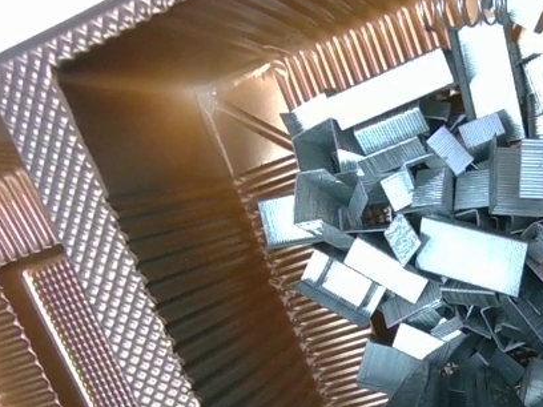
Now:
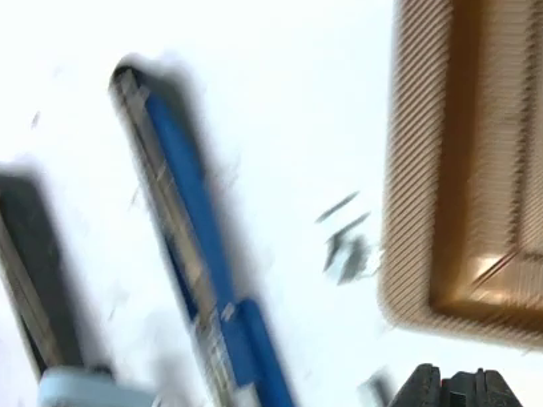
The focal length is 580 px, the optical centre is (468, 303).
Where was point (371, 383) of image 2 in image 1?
out of view
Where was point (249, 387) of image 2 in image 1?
out of view
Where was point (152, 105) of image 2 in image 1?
out of view
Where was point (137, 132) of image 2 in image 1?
out of view
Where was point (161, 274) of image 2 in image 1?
out of view
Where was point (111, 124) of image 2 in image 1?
out of view
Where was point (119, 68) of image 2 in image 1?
out of view
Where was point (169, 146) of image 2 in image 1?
out of view
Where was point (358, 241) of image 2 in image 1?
out of view
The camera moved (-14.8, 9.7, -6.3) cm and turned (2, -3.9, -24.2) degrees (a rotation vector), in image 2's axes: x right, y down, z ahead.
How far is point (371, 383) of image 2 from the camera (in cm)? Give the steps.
Match in image 1: out of view, so can't triangulate
Depth ≈ 30.8 cm
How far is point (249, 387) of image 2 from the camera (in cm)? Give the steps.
Match in image 1: out of view, so can't triangulate
Depth ≈ 30.8 cm
